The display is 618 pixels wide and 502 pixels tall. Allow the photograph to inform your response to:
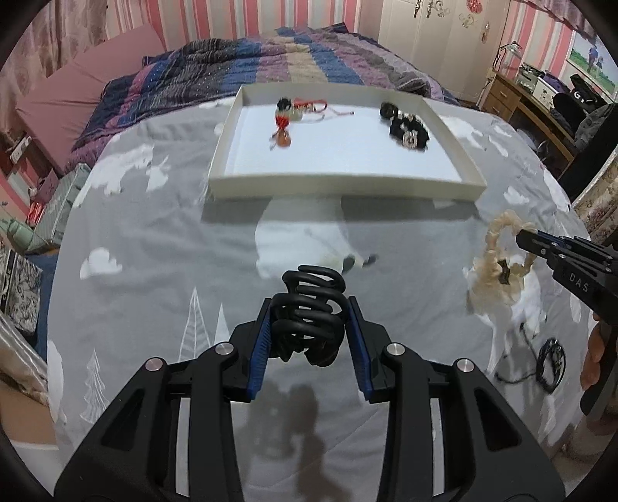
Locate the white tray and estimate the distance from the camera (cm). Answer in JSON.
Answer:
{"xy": [340, 187], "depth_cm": 23.6}

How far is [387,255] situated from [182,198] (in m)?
0.228

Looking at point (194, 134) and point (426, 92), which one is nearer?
point (194, 134)

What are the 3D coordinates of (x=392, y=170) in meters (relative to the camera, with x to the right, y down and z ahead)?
(0.105, -0.095, 0.277)

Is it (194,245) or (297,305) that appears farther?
(194,245)

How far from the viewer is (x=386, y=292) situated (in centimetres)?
20.0

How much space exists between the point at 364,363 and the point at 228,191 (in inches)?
8.29

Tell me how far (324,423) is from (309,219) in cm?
18.4

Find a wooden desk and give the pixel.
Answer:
[538, 107]

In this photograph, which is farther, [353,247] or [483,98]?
[483,98]

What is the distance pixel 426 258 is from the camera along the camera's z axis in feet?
0.715

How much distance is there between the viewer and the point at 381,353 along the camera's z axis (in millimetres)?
72

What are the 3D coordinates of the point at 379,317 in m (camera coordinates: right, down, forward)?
(0.059, 0.060, 0.188)

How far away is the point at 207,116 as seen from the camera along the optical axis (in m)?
0.325

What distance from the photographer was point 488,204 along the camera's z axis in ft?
0.870

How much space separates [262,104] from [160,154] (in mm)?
185

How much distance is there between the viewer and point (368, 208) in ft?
0.801

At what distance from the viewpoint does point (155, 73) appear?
941mm

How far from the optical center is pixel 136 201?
9.38 inches
